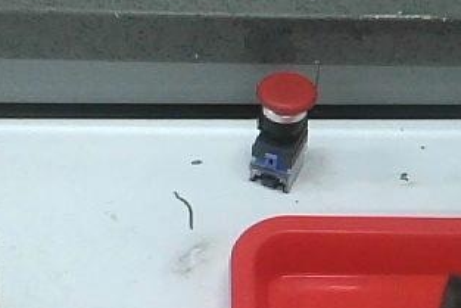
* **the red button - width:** 1.4 in
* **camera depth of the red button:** 17.7 in
